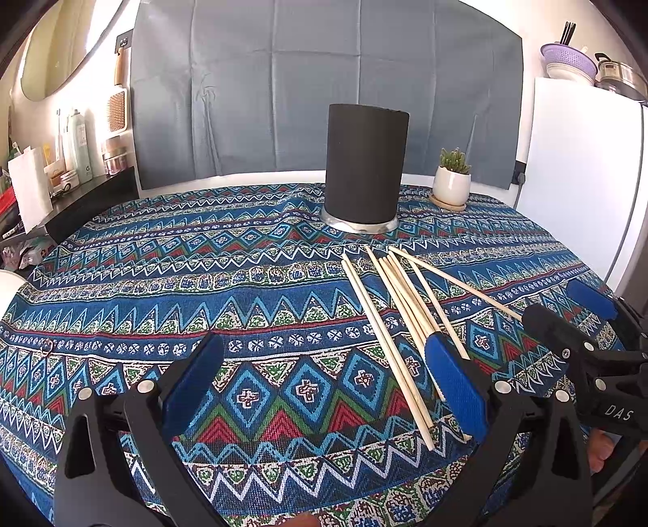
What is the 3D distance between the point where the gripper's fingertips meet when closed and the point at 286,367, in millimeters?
46

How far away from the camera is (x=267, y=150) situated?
545 mm

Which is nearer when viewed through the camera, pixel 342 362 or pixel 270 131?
pixel 342 362

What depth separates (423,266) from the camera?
0.25 m

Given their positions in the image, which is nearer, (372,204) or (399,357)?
(399,357)

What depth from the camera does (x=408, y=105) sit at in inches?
20.27

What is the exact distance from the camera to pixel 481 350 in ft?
0.54

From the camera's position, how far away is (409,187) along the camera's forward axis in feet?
1.70

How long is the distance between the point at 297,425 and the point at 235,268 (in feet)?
0.56

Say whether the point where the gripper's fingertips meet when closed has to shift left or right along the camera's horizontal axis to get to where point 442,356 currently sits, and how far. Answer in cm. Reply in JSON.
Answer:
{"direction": "right", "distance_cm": 5.1}

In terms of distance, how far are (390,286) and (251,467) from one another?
7.27 inches

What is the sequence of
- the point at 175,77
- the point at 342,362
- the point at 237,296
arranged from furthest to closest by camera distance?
the point at 175,77 > the point at 237,296 > the point at 342,362

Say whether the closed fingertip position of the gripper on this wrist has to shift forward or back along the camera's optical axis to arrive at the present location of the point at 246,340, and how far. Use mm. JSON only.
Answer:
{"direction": "forward", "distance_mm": 41}

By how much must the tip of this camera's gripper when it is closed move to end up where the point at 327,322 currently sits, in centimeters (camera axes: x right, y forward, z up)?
(0.4, 6.0, -1.1)

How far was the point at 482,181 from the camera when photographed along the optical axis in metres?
0.66

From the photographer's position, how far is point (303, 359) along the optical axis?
160 mm

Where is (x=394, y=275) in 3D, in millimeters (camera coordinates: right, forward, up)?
(69, 235, -11)

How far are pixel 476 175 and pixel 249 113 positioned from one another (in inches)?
26.68

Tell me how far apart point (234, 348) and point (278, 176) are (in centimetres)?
50.8

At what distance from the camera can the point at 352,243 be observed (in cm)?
29.1

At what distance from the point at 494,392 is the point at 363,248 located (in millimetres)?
237

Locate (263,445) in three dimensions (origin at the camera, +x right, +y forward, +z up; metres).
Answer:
(-0.032, 0.106, -0.098)

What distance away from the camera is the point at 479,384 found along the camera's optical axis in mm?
66

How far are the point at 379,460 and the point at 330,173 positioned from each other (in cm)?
31.3

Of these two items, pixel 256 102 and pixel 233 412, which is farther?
pixel 256 102

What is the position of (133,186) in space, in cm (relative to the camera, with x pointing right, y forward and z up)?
(-51.0, 50.8, 20.9)

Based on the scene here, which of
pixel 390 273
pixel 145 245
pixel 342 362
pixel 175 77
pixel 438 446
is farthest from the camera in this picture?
pixel 175 77
